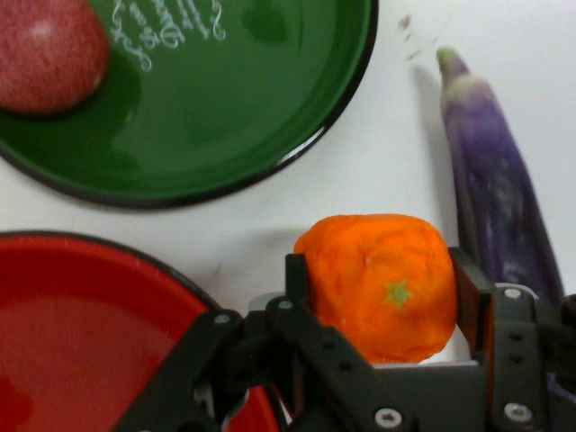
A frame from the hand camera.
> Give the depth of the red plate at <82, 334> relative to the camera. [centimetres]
25.8 cm
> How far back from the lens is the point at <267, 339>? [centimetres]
13.8 cm
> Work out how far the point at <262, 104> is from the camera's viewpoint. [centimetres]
29.5 cm
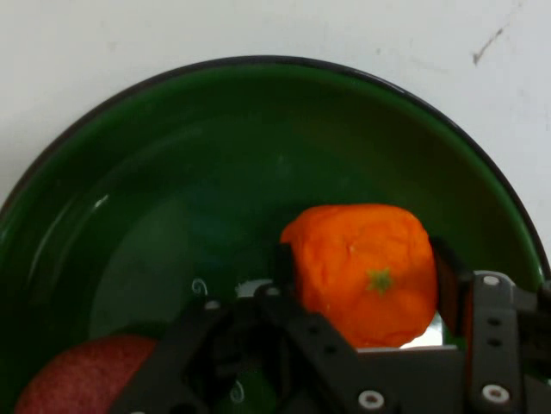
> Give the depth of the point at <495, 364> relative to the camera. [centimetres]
10.3 cm
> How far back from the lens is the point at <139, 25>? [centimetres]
20.8 cm
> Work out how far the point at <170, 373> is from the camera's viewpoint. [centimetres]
11.0 cm
